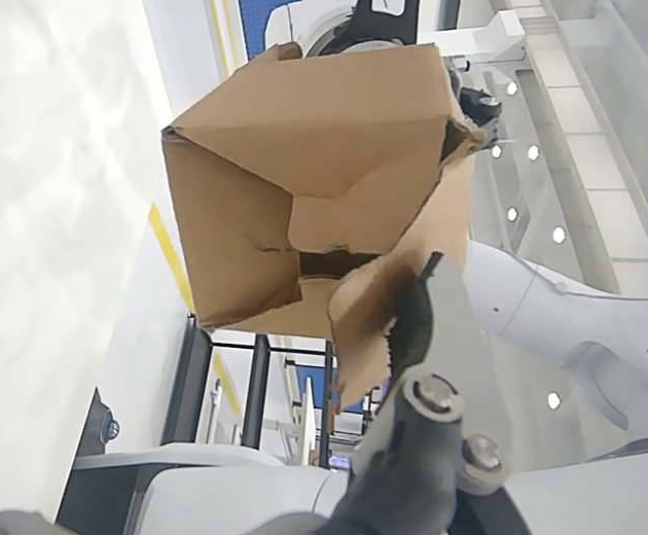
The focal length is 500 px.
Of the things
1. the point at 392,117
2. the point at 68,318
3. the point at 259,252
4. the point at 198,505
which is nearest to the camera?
the point at 392,117

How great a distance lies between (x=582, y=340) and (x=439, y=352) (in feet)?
1.751

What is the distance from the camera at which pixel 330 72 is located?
0.567 ft

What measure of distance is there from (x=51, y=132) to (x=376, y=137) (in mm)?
301

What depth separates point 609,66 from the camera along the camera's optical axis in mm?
5789

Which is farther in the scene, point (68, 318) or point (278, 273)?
point (68, 318)

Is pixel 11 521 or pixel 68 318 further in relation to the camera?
pixel 68 318

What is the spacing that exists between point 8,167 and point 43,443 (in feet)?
0.726

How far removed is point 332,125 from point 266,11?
3.415 meters

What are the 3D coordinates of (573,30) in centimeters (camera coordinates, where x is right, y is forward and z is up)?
(264.9, 601.4, 256.0)

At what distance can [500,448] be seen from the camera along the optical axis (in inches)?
3.66

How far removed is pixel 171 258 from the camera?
2340 millimetres

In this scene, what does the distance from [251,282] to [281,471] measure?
1.492ft

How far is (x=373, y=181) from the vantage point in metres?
0.150

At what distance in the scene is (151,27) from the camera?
78.61 inches

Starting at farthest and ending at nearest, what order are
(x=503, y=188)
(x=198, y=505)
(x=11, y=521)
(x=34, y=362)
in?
(x=503, y=188), (x=198, y=505), (x=34, y=362), (x=11, y=521)

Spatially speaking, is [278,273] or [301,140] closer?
[301,140]

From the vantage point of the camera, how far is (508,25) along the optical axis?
5962mm

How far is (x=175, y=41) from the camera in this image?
7.524 feet

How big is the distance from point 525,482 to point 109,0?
574mm

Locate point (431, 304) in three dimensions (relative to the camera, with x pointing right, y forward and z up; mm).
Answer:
(21, 113, -7)

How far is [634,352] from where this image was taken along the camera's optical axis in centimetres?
55.3

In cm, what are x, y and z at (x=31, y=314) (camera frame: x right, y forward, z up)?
(-21.2, 32.7, -3.8)
